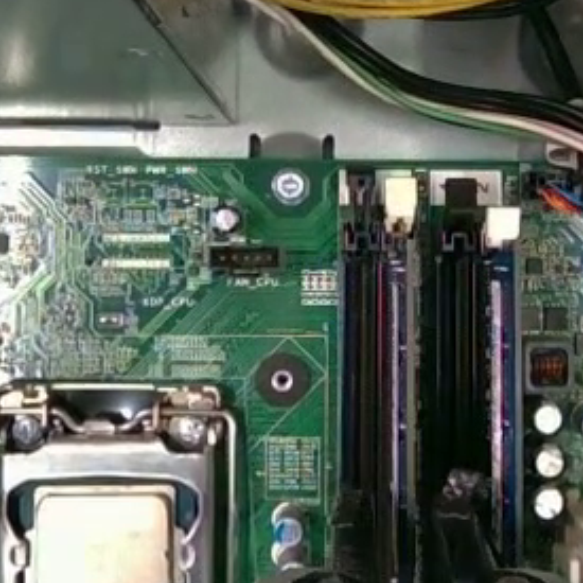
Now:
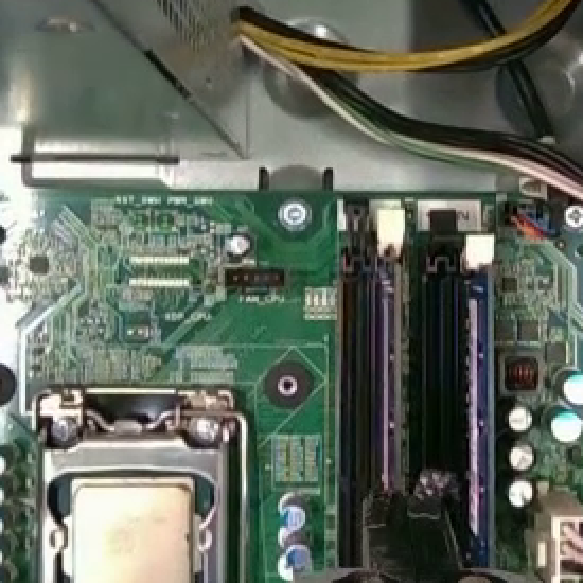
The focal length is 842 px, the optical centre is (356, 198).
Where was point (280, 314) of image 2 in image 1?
[274, 300]
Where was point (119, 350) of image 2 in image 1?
[90, 341]
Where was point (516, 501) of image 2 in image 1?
[543, 512]
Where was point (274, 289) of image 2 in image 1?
[267, 271]
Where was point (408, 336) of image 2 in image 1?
[420, 324]
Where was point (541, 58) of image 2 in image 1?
[569, 11]
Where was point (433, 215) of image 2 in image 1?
[449, 185]
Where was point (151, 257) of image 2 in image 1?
[127, 235]
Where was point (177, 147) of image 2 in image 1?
[156, 109]
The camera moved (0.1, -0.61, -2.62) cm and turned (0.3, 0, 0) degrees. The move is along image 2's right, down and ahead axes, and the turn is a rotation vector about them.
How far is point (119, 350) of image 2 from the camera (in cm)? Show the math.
Same point in image 1: (90, 341)
Lens distortion: small
Corrected for the turn = (90, 341) rotated by (-0.3, 0, 0) degrees = (90, 346)
Shift in x = 90 - 119 = -29 px
Pixels from centre = 90 - 356 = -266 px
Depth = (focal length * move right - pixels from centre * move ahead) / shift = (842 * 0.1 - (-266) * (-2.62)) / (-29) = (84.2 - 696.92) / (-29) = -612.72 / (-29) = 21.1 cm
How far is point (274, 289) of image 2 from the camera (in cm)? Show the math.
Same point in image 1: (267, 271)
Lens distortion: small
Corrected for the turn = (267, 271) rotated by (-0.3, 0, 0) degrees = (267, 275)
Shift in y = 275 - 289 = -14 px
Pixels from centre = 275 - 198 = 77 px
Depth = (focal length * move down - pixels from centre * move ahead) / shift = (842 * (-0.61) - 77 * (-2.62)) / (-14) = (-513.62 - (-201.74)) / (-14) = -311.88 / (-14) = 22.3 cm
